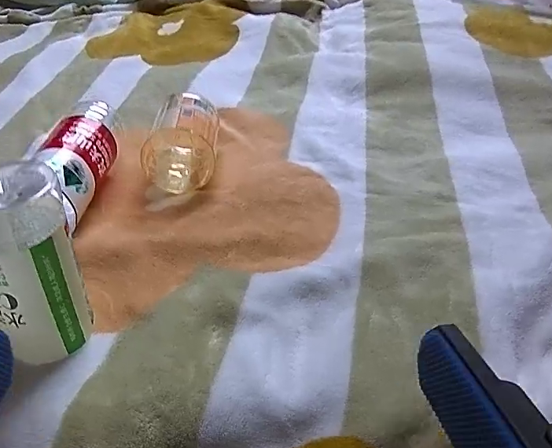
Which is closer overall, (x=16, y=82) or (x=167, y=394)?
(x=167, y=394)

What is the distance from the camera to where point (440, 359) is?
0.351 ft

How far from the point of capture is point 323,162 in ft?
1.316

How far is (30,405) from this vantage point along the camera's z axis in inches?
8.76

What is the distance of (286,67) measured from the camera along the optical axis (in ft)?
1.822

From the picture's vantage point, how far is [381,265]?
0.991 feet

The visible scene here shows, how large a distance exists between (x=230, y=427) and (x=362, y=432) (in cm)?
6.4

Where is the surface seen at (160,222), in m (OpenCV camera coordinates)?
(-0.084, -0.001, 0.349)

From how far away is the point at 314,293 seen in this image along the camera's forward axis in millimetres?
288

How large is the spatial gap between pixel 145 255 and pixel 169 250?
0.055 ft

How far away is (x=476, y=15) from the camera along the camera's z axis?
587 mm

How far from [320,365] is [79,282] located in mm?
140

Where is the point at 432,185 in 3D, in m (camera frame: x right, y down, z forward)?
(0.125, -0.029, 0.368)

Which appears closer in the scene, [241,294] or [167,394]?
[167,394]

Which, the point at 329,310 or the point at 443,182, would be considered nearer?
the point at 329,310

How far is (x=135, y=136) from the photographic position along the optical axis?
0.451m

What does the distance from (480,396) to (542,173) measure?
0.345 metres

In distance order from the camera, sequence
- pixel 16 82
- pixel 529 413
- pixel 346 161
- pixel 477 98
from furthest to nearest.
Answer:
pixel 16 82
pixel 477 98
pixel 346 161
pixel 529 413

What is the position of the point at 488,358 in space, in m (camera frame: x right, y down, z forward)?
(0.118, 0.074, 0.240)

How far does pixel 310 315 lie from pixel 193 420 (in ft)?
0.297

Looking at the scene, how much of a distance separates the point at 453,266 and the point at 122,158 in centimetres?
29.5

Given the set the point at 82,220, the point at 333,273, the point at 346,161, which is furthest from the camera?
the point at 346,161

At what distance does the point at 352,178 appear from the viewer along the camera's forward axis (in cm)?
38.1
